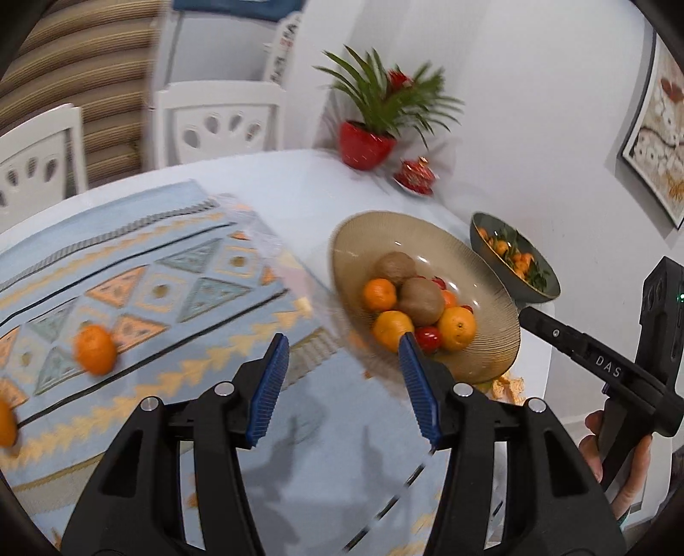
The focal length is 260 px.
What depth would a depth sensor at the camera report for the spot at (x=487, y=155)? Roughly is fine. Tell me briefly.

Roughly 56 cm.

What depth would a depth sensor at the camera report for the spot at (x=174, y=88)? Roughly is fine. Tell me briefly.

Roughly 39 cm.

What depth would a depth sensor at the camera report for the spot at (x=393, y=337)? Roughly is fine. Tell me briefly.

Roughly 25 cm.

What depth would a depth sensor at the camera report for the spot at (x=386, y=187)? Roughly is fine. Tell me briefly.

Roughly 65 cm.

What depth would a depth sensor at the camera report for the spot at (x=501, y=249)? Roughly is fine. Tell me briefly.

Roughly 48 cm.

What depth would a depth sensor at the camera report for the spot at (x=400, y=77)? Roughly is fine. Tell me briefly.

Roughly 51 cm.

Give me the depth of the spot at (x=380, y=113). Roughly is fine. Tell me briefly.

Close to 56 cm.

